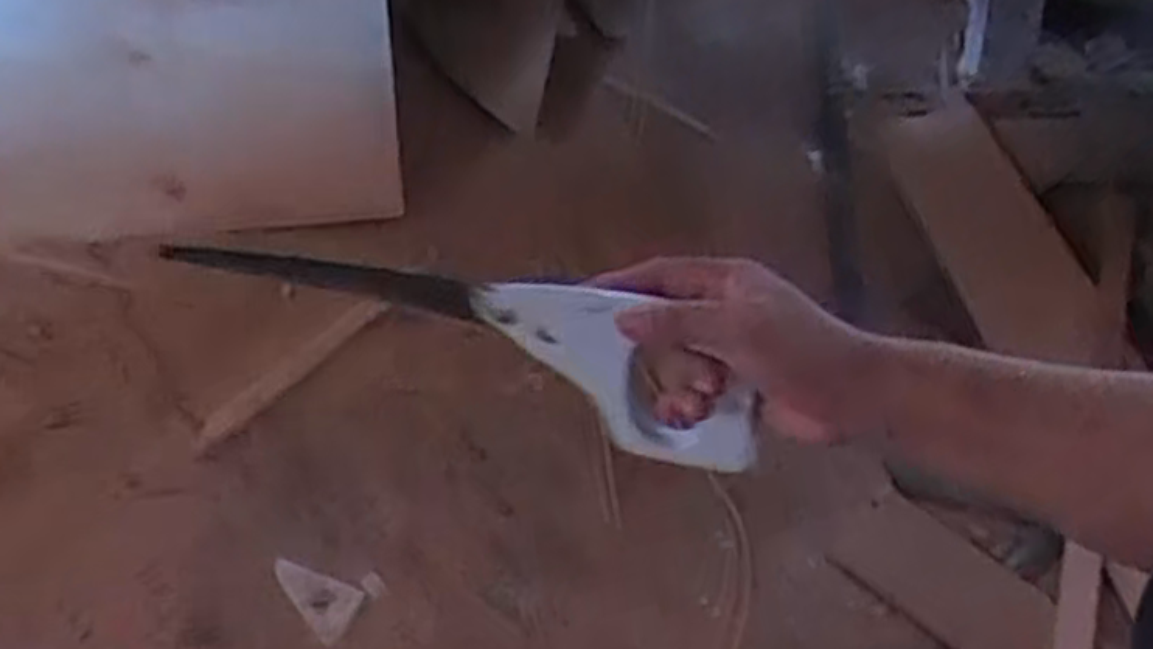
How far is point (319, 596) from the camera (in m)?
1.680
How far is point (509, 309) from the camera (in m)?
0.607
